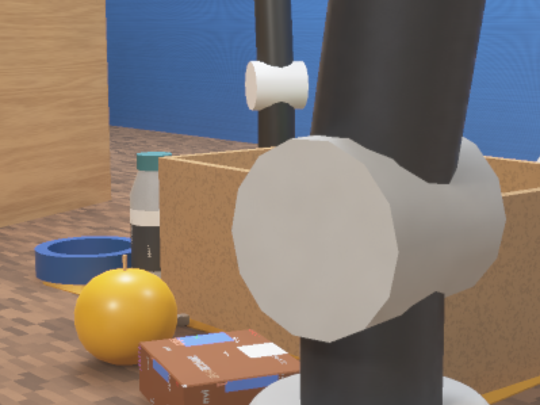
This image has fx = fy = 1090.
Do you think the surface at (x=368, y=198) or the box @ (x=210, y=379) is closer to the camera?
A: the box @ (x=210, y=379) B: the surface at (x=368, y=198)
B: the surface at (x=368, y=198)
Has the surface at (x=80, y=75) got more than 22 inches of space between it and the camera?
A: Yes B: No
A: Yes
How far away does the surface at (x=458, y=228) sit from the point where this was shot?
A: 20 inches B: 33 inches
A: 20 inches
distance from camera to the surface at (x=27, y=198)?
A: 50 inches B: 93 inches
A: 50 inches
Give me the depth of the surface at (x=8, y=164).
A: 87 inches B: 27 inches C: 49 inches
C: 49 inches
